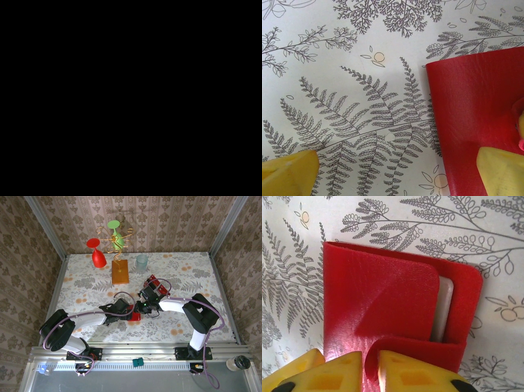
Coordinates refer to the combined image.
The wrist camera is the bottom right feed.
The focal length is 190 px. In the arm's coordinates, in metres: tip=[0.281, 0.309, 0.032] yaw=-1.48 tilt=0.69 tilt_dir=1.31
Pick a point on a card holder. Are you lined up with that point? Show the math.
Card holder: at (378, 301)
Where the gripper would land if it went straight down: (372, 360)
Error right in the picture ≈ -0.001 m
Error up in the picture ≈ 0.027 m
Picture right, in the arm's axes = (cos(yaw), sin(yaw)) = (cos(-1.48), sin(-1.48)) = (0.091, -0.996)
Picture up, in the arm's axes = (-sin(yaw), cos(yaw)) = (0.996, 0.091)
Move = error right × picture right + error up × picture up = -0.001 × (0.091, -0.996) + 0.027 × (0.996, 0.091) = (0.027, 0.003) m
New position = tip + move = (0.281, 0.309) + (0.027, 0.003) = (0.308, 0.312) m
Length of the move = √(0.027² + 0.003²) = 0.027 m
Lined up (within 0.02 m)? 0.027 ≥ 0.02, so no
